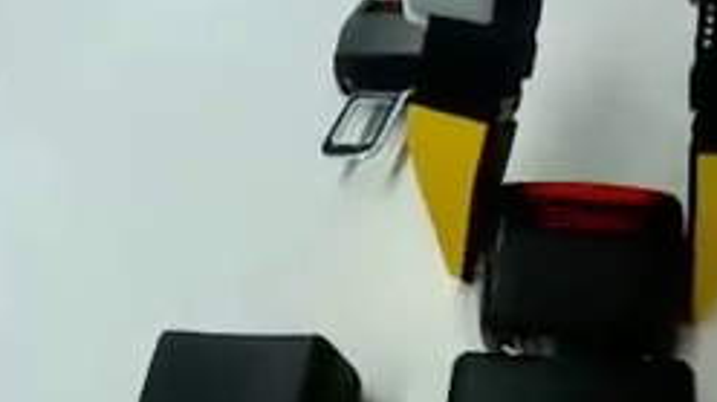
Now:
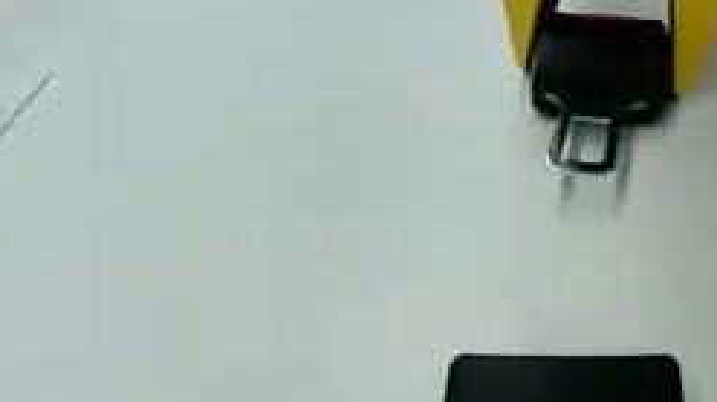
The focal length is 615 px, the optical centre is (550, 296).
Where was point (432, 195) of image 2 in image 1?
[240, 171]
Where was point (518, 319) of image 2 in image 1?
[277, 283]
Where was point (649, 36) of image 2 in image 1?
moved
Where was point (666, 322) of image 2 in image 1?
[404, 286]
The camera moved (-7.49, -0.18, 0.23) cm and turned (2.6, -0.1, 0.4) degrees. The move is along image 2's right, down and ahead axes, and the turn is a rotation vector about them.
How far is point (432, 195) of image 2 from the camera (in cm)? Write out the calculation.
In image 1: (240, 171)
Lens distortion: too large to triangulate
Depth by eye ≈ 20.4 cm
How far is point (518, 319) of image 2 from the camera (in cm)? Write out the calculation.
In image 1: (277, 283)
Lens distortion: too large to triangulate
Depth by eye ≈ 17.4 cm
